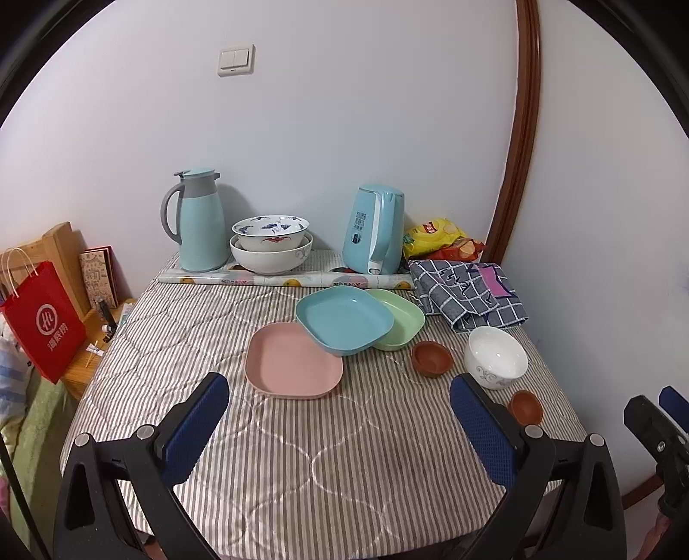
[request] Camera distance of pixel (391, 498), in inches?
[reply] 9.7 inches
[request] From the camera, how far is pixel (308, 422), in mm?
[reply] 325 millimeters
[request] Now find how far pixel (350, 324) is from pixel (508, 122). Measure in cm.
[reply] 76.3 centimeters
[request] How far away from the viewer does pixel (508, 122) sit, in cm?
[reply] 53.9 centimeters
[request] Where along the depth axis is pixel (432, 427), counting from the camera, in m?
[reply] 0.328 meters
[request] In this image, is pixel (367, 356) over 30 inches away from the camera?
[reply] no
